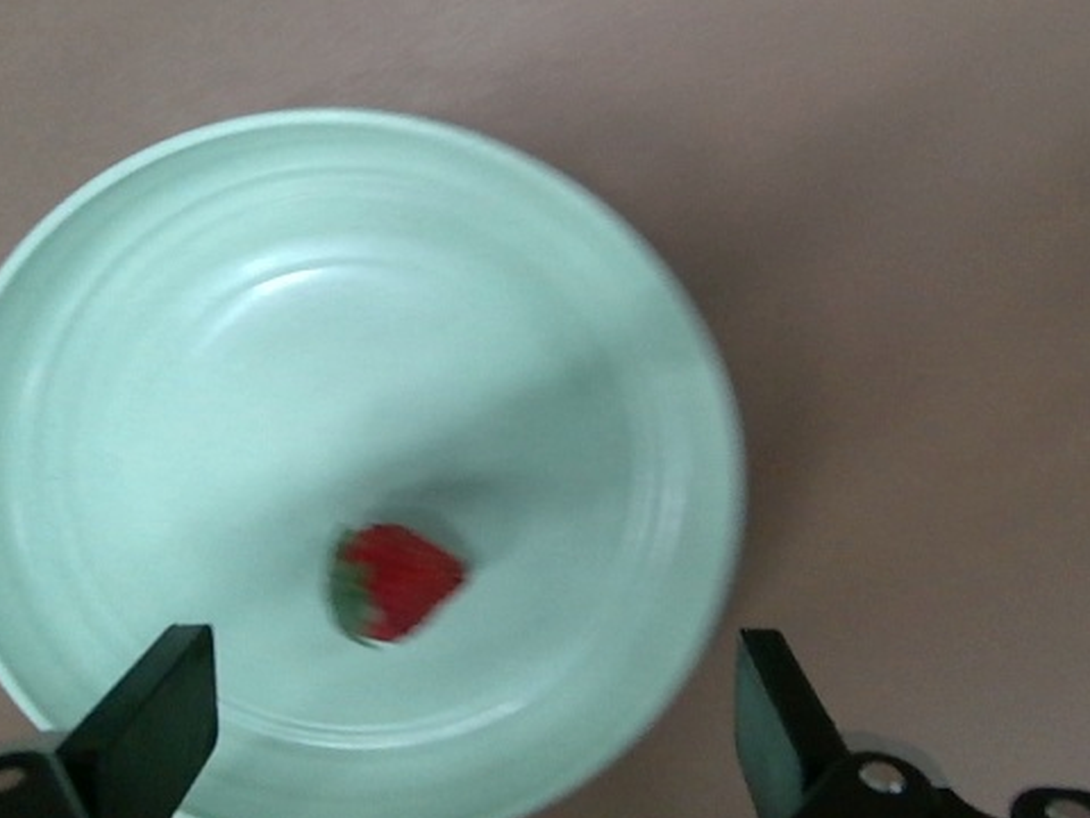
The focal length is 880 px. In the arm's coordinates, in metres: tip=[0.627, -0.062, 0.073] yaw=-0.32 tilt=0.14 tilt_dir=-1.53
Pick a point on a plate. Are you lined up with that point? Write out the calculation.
Plate: pixel (303, 326)
Going straight down, the gripper lands at: (481, 491)
Offset right in the image ~ -0.045 m
Offset up in the image ~ 0.046 m
Image right, in the arm's axes = (cos(yaw), sin(yaw)) = (cos(-0.32), sin(-0.32)) = (0.949, -0.315)
Image up, in the arm's axes = (-sin(yaw), cos(yaw)) = (0.315, 0.949)
Move = offset right * image right + offset up * image up = -0.045 * (0.949, -0.315) + 0.046 * (0.315, 0.949) = (-0.028, 0.058) m
Goal = tip + move = (0.627, -0.062) + (-0.028, 0.058) = (0.599, -0.004) m
Length of the move = sqrt((-0.028)**2 + 0.058**2) = 0.064 m
Lined up (within 0.02 m)? 0.064 >= 0.02, so no
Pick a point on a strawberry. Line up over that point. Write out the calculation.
Strawberry: pixel (393, 576)
Going straight down, the gripper lands at: (481, 491)
Offset right in the image ~ -0.024 m
Offset up in the image ~ -0.017 m
Image right, in the arm's axes = (cos(yaw), sin(yaw)) = (cos(-0.32), sin(-0.32)) = (0.949, -0.315)
Image up, in the arm's axes = (-sin(yaw), cos(yaw)) = (0.315, 0.949)
Move = offset right * image right + offset up * image up = -0.024 * (0.949, -0.315) + (-0.017) * (0.315, 0.949) = (-0.028, -0.009) m
Goal = tip + move = (0.627, -0.062) + (-0.028, -0.009) = (0.599, -0.071) m
Length of the move = sqrt((-0.028)**2 + (-0.009)**2) = 0.029 m
Lined up to begin with (within 0.02 m)? 0.029 >= 0.02, so no
